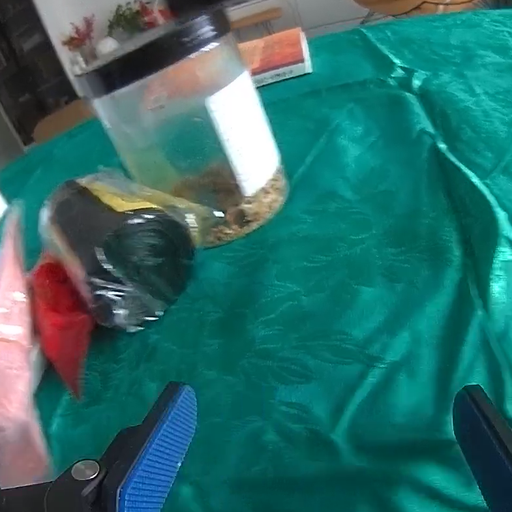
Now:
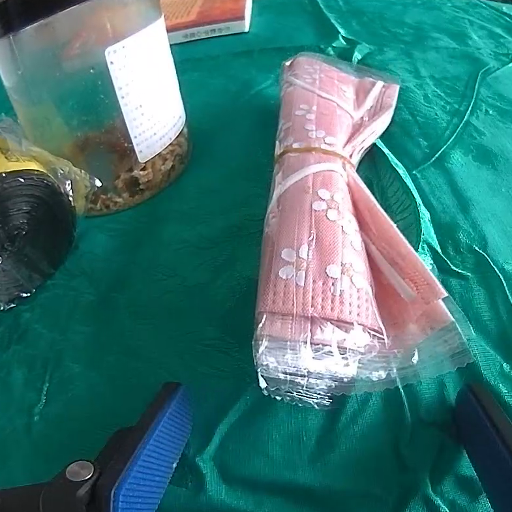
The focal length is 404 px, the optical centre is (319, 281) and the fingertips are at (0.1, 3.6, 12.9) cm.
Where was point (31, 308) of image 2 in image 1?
[158, 331]
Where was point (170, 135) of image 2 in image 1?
[269, 172]
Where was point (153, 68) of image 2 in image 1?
[246, 113]
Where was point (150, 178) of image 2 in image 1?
[256, 210]
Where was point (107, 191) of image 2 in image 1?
[218, 224]
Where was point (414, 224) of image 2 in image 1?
[492, 223]
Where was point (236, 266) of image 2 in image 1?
[346, 275]
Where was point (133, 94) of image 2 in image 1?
[233, 138]
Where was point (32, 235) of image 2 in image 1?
[156, 265]
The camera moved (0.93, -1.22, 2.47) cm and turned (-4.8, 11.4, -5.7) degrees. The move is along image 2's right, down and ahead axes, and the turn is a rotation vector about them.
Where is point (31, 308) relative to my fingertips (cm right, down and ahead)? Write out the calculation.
Same point in image 1: (158, 331)
Lens distortion: too large to triangulate
Depth by eye ≈ 14.1 cm
Right of the camera ≈ -12.3 cm
Down from the camera ≈ 1.2 cm
From the fingertips = (right, down, depth) - fingertips = (-12.3, 1.2, 14.1) - (0.1, 3.6, 12.9) = (-12.4, -2.4, 1.2) cm
If I closed now, would that point be between the fingertips? no
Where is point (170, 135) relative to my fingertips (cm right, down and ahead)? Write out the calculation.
Same point in image 1: (269, 172)
Lens distortion: too large to triangulate
Depth by eye ≈ 17.4 cm
Right of the camera ≈ -7.1 cm
Down from the camera ≈ -6.9 cm
From the fingertips = (right, down, depth) - fingertips = (-7.1, -6.9, 17.4) - (0.1, 3.6, 12.9) = (-7.2, -10.5, 4.5) cm
If I closed now, would that point be between the fingertips? no
